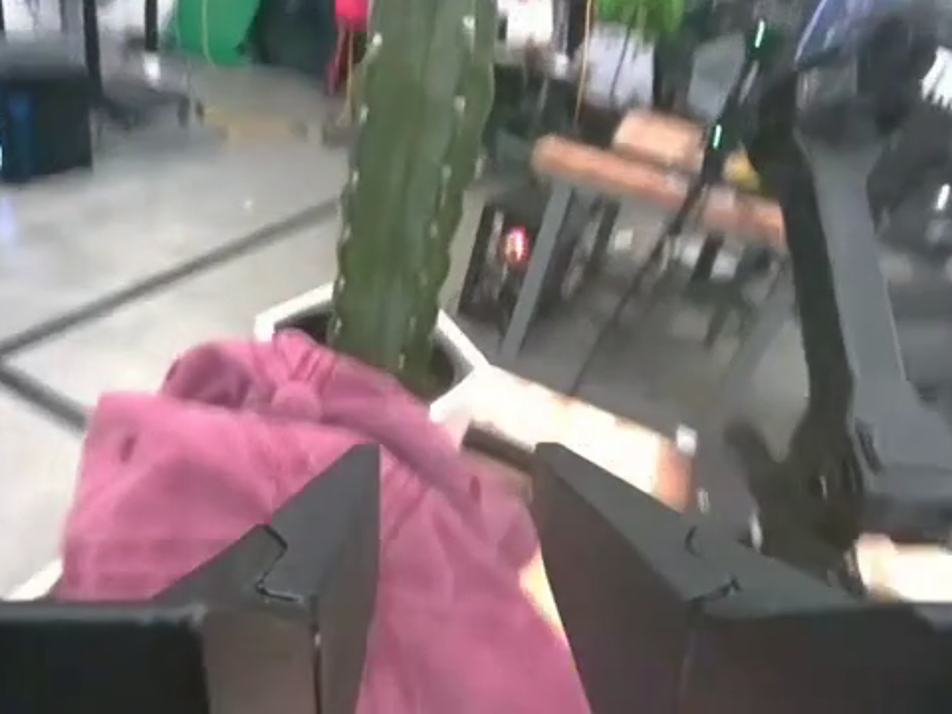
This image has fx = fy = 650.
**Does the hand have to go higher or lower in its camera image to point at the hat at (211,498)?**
down

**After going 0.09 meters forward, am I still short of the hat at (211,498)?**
No

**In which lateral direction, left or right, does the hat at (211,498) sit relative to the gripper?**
left

